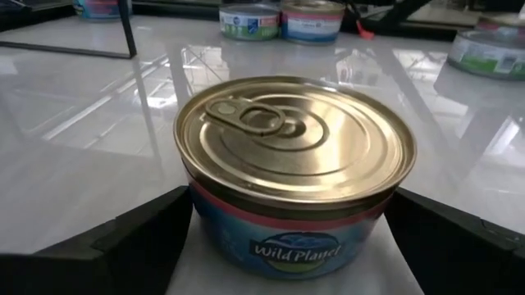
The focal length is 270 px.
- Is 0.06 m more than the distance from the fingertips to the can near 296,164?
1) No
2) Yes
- 2) Yes
